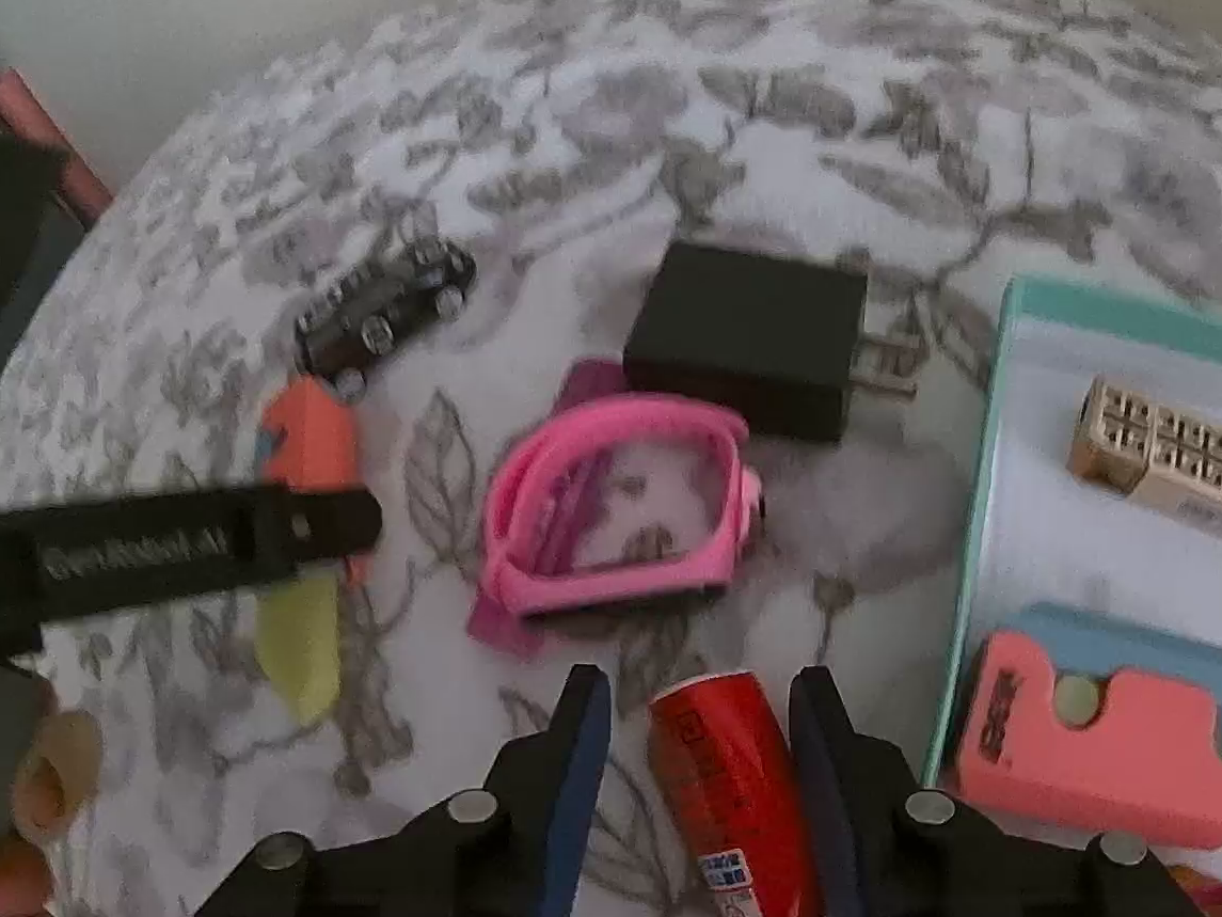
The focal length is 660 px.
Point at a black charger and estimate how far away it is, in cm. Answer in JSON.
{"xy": [746, 347], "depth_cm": 14.3}
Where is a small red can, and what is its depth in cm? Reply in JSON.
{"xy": [735, 806], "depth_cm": 10.1}
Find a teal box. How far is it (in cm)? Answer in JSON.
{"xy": [981, 507], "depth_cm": 11.3}
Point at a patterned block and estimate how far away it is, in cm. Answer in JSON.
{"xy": [1216, 475], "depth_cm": 11.4}
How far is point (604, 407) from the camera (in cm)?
15.0
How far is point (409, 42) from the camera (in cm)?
35.9
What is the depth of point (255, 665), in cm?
17.1
